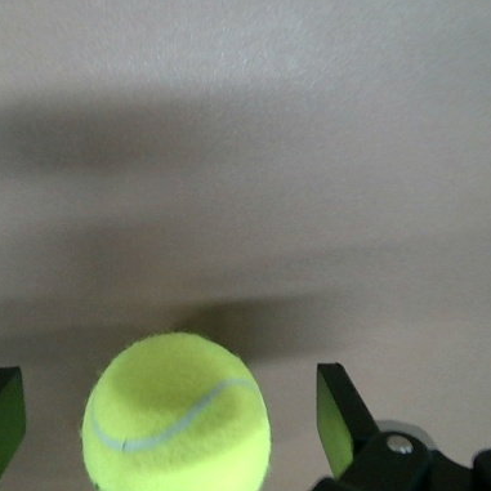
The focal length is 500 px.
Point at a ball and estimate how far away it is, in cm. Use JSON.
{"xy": [178, 418], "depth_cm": 15.8}
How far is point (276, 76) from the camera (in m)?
0.191
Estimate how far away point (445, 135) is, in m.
0.200
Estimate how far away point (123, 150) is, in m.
0.193
